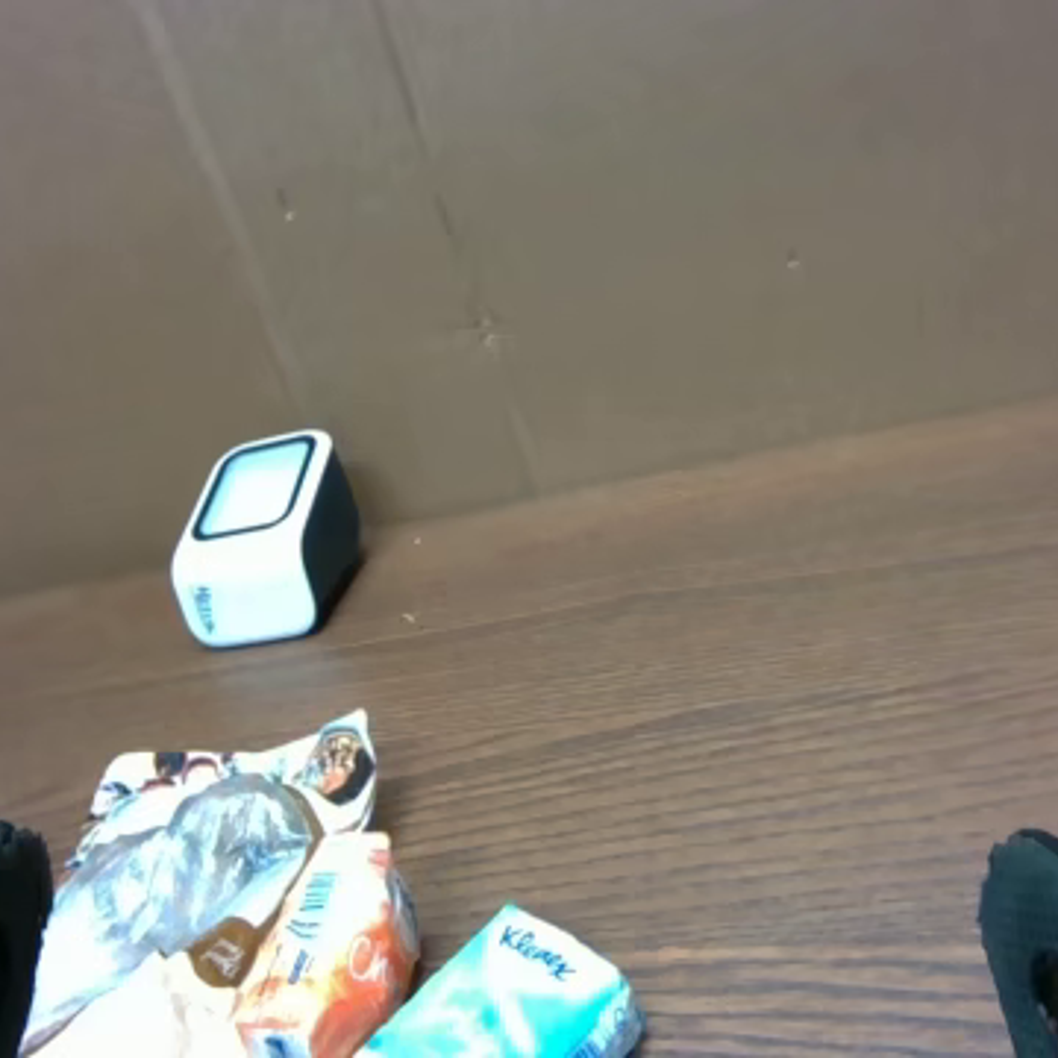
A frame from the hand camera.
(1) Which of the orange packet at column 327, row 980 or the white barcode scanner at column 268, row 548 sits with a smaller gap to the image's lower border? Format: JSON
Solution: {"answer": "the orange packet"}
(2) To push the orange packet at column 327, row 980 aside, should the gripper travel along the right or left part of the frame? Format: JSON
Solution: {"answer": "left"}
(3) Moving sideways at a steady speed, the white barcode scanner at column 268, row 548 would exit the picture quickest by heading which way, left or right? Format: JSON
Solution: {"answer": "left"}
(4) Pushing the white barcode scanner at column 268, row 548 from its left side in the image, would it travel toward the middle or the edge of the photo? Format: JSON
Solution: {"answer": "the middle"}
